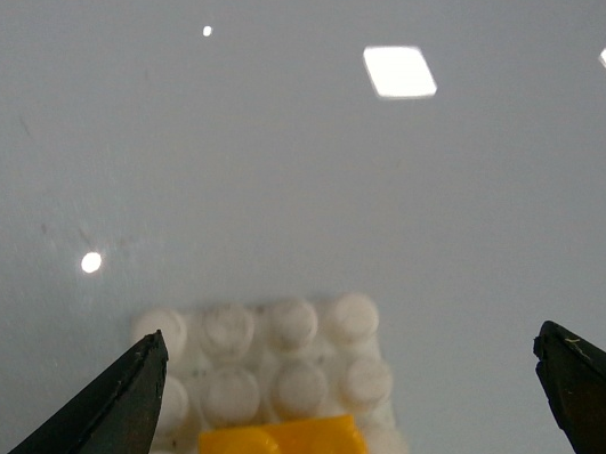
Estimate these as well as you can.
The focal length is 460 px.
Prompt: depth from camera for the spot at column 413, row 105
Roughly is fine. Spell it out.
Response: Thirty-five centimetres

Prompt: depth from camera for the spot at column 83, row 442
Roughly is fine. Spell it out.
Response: Seven centimetres

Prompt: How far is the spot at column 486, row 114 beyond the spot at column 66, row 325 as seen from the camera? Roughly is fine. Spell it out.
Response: Thirteen centimetres

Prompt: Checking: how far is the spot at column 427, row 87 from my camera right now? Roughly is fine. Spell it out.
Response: Thirty-seven centimetres

